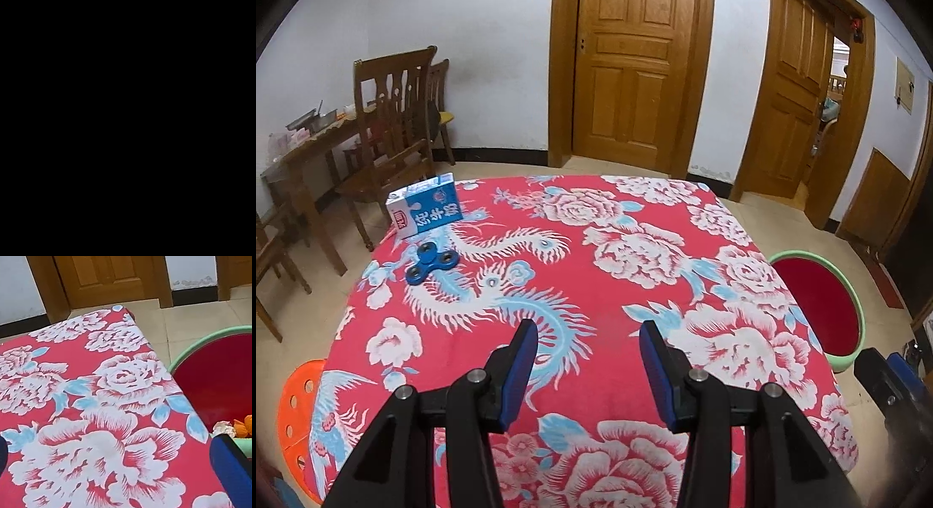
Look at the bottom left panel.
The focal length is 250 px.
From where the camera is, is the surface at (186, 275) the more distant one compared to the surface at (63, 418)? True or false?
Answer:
true
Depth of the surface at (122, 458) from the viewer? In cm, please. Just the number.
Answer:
23
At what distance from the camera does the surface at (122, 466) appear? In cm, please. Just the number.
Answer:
22
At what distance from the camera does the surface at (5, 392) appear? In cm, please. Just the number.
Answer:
36
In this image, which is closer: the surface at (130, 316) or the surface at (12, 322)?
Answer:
surface at (130, 316)
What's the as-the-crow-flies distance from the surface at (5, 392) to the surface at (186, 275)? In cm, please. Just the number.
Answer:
158
